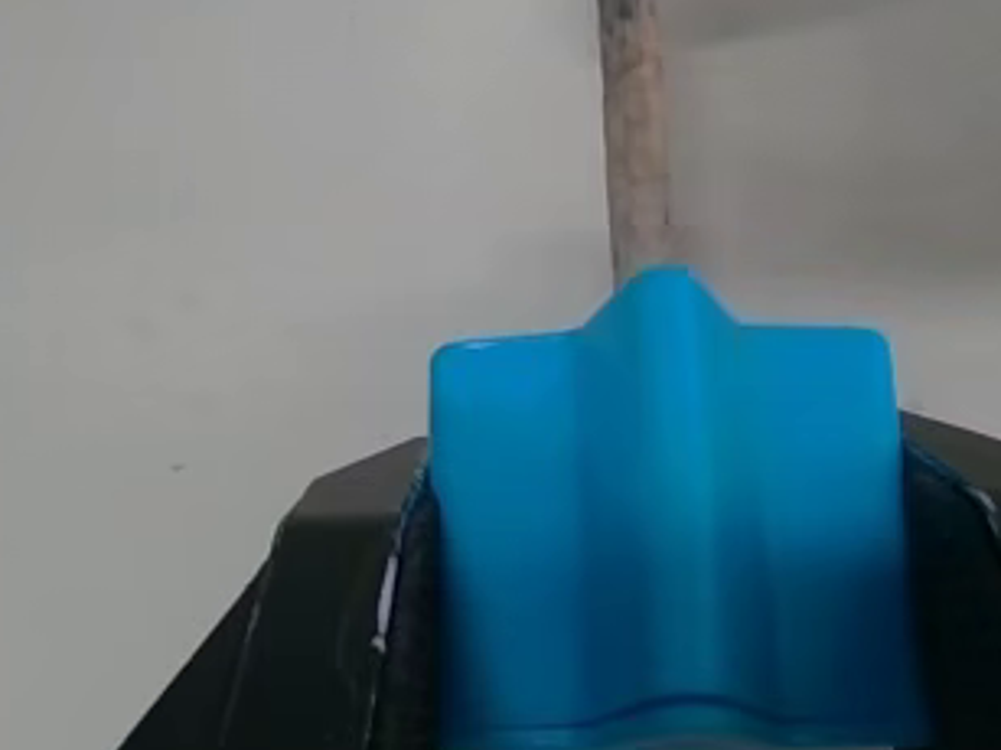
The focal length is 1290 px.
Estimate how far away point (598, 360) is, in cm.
8.2
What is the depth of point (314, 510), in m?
0.077
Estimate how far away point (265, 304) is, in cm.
11.1
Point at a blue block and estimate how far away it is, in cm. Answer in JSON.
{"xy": [666, 480], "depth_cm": 7.6}
